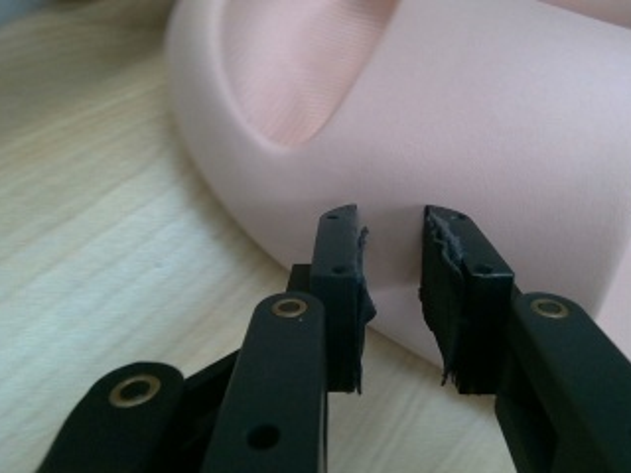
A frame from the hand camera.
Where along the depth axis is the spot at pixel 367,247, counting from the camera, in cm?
11.3 cm.

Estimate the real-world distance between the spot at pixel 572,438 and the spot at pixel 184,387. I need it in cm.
5.3 cm.

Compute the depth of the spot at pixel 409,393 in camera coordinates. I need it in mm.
142 mm.

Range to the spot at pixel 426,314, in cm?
9.9 cm.

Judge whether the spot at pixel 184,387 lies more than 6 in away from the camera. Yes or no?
No.

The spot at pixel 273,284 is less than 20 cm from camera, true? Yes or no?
Yes.

